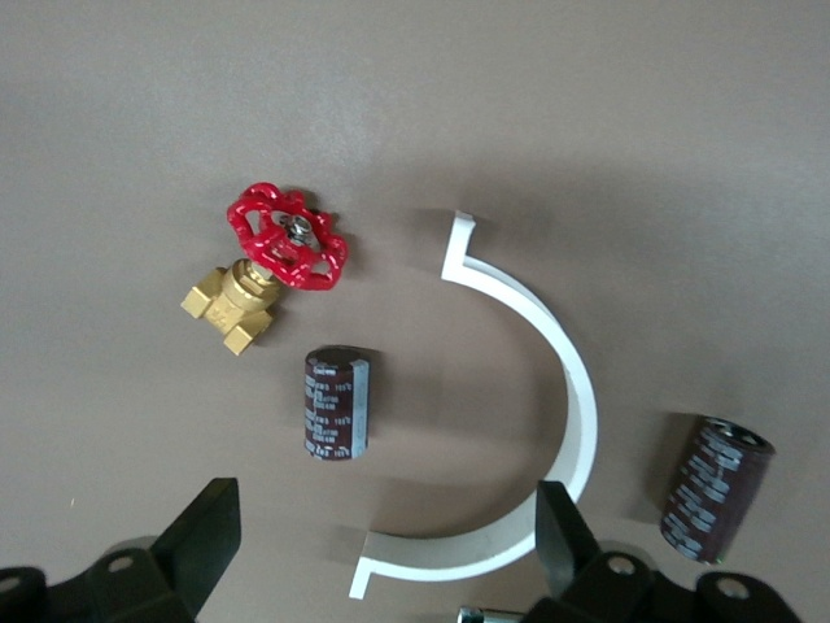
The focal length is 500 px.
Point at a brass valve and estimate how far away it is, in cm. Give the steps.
Pixel: (235, 297)
Opposite edges: (209, 275), (266, 326)
Span in the image = sqrt((266 - 209)**2 + (326 - 275)**2) = 76 px
Actual span ~ 3.3 cm
Distance = focal length * actual span / span in the image = 500 * 3.3 / 76 = 21.7 cm
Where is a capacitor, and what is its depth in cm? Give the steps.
Pixel: (335, 369)
Opposite edges: (337, 347), (337, 460)
Span in the image = 460 - 347 = 113 px
Actual span ~ 5.1 cm
Distance = focal length * actual span / span in the image = 500 * 5.1 / 113 = 22.6 cm
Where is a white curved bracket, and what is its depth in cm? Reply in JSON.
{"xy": [476, 552], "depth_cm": 25.2}
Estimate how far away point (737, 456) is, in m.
0.22
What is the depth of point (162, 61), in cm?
21.3
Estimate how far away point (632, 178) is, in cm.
21.5
